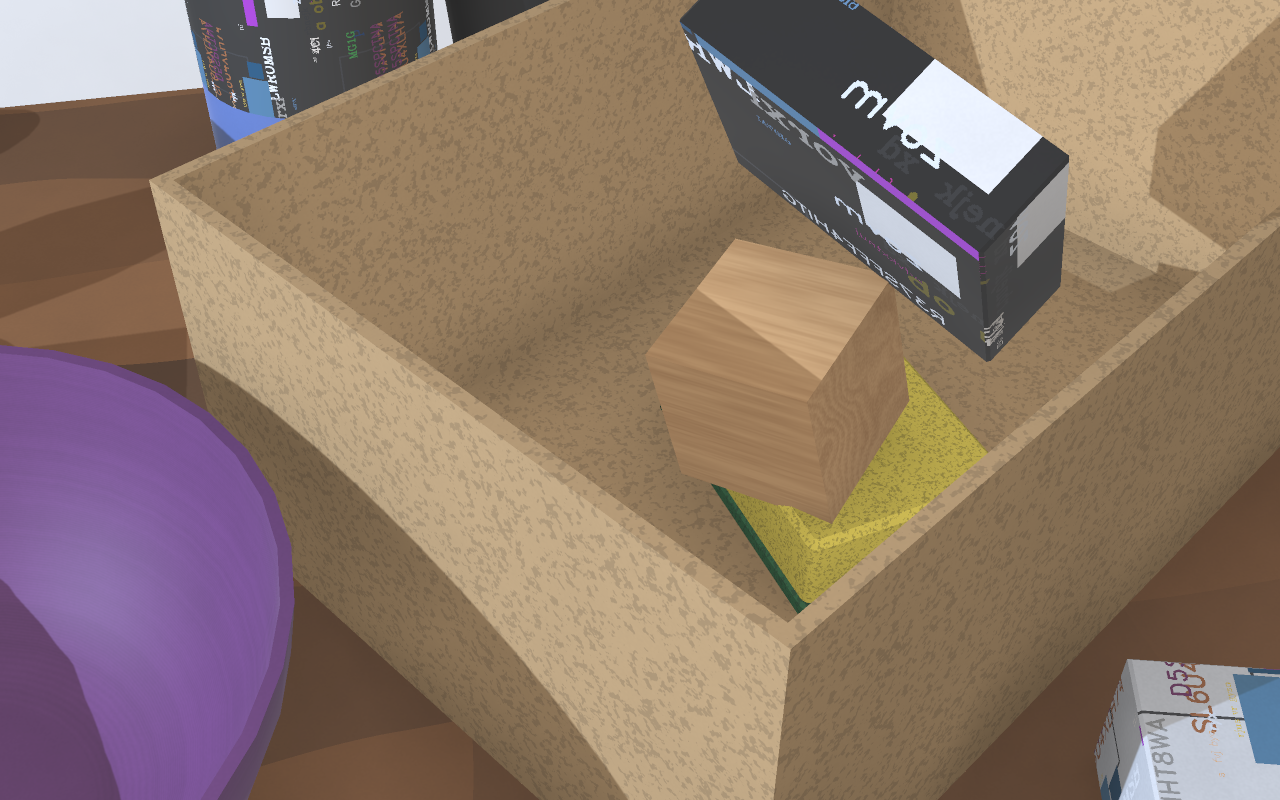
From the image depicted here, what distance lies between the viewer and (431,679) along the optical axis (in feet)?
1.249

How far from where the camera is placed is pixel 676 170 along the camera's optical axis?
0.501 meters

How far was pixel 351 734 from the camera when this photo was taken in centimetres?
38.1

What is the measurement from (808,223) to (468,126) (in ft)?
0.550

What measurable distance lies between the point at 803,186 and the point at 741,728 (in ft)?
0.482

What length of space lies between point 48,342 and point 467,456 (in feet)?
0.834

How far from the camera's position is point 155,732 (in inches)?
14.52

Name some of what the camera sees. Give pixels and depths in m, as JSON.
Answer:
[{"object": "box", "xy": [890, 157], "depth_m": 0.310}]

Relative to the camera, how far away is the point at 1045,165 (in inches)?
11.88

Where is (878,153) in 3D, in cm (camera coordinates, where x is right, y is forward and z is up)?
(5.0, 31.1, 5.1)

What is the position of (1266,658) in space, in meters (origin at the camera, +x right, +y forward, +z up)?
(0.168, 0.401, -0.070)

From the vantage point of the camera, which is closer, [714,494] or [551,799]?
[551,799]

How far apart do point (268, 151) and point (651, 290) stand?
174mm

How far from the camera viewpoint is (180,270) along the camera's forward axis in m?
0.369

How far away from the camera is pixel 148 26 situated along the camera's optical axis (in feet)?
3.151

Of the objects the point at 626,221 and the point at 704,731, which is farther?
the point at 626,221

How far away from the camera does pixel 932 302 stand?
0.362 meters

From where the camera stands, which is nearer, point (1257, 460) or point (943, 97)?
point (943, 97)
